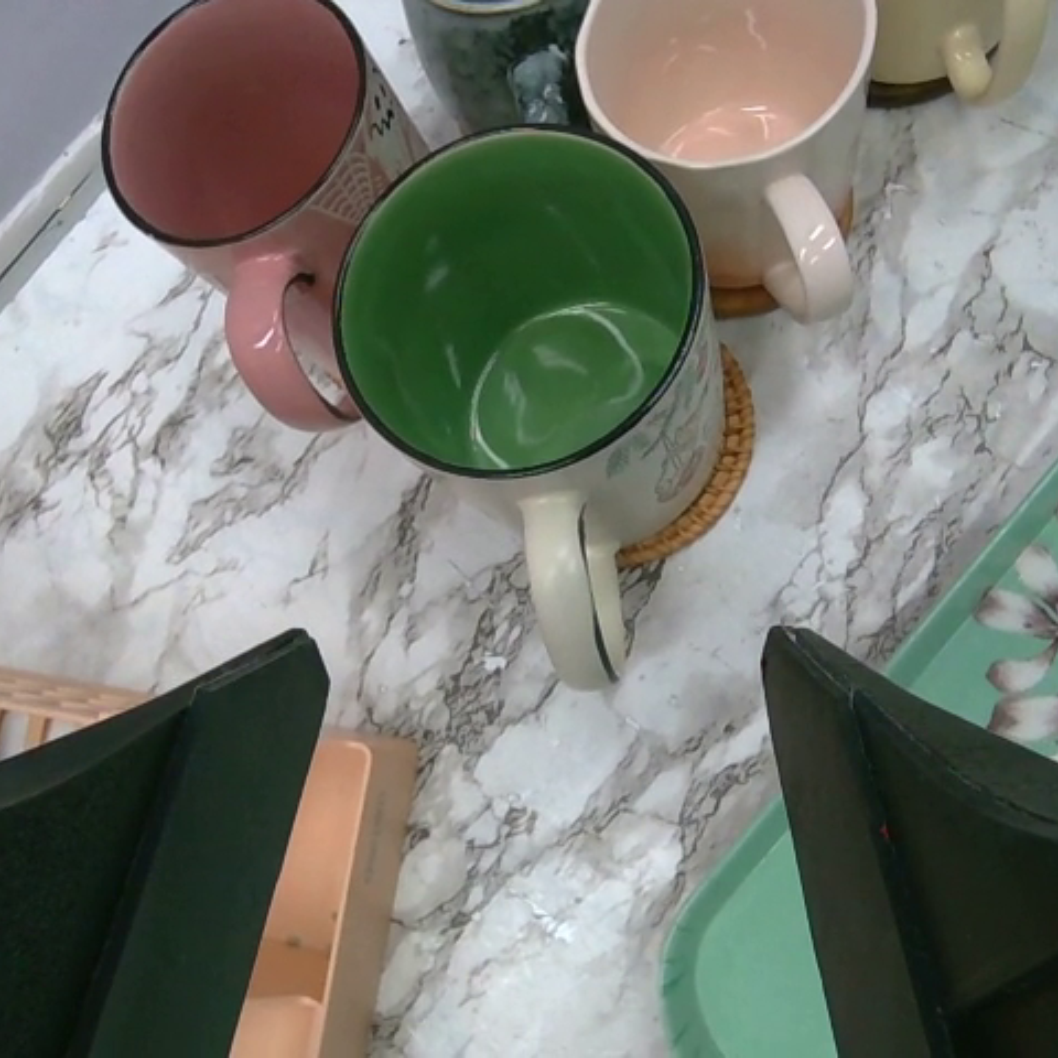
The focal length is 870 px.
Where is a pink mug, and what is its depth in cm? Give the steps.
Pixel: (254, 137)
Edges: (193, 268), (406, 115)
Size in pixels = √((406 - 193)² + (268 - 115)²) = 262 px
Real size ≈ 7.8 cm
Distance = focal length × real size / size in pixels = 870 × 7.8 / 262 = 25.9 cm
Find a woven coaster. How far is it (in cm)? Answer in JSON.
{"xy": [739, 435], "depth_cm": 32.2}
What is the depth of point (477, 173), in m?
0.245
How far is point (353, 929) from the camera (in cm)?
28.9
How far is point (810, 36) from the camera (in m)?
0.274
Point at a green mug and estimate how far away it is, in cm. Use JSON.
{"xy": [527, 342], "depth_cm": 32.8}
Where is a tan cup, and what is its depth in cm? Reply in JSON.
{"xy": [931, 38], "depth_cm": 30.9}
